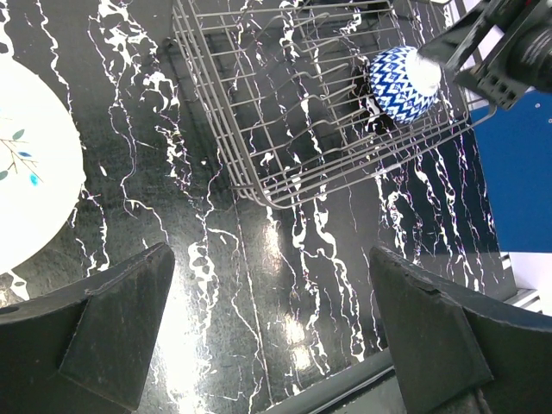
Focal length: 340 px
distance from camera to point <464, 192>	603 mm
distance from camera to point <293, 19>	462 mm
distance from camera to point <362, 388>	449 mm
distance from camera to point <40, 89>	298 mm
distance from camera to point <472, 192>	615 mm
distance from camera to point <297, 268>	419 mm
